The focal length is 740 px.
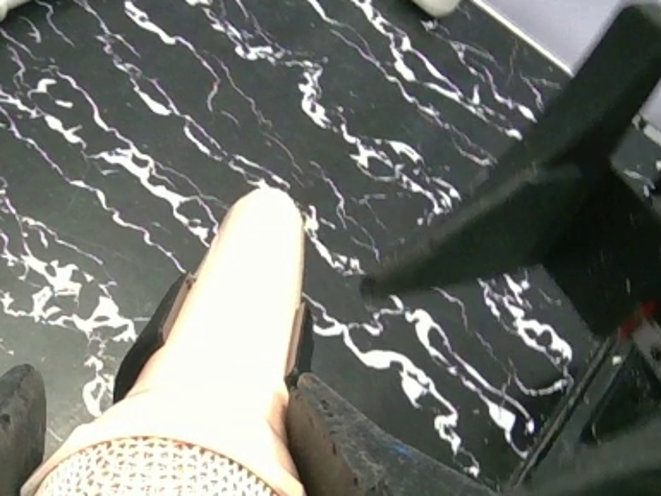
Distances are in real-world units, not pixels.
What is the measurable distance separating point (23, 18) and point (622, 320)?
0.446 metres

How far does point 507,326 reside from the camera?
54.0 cm

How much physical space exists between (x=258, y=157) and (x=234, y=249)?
0.364 m

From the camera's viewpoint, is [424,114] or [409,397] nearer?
[409,397]

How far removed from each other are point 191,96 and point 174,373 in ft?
1.445

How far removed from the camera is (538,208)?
10.60 inches

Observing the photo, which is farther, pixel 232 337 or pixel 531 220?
pixel 531 220

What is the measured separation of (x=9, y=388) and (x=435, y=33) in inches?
24.78

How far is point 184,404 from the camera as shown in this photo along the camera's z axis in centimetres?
11.4

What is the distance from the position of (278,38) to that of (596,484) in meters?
0.480

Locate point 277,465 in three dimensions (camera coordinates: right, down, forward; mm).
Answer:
(-8, 32, 109)

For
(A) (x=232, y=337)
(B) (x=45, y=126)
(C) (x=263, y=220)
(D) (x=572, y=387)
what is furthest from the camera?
(D) (x=572, y=387)

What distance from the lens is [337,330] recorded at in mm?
481

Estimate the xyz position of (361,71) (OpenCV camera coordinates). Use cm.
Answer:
(2.2, -14.2, 62.8)

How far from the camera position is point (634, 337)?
10.76 inches

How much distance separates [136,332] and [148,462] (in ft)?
1.101

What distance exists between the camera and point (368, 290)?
26.9 cm

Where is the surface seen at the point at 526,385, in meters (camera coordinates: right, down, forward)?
(0.125, 0.091, 0.519)

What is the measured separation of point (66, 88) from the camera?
0.500 m

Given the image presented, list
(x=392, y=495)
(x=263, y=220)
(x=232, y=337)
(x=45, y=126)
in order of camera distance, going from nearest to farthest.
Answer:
1. (x=392, y=495)
2. (x=232, y=337)
3. (x=263, y=220)
4. (x=45, y=126)

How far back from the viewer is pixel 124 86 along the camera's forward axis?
1.709ft

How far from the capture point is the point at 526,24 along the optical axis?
76.5 centimetres

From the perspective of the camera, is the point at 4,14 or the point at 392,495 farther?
the point at 4,14
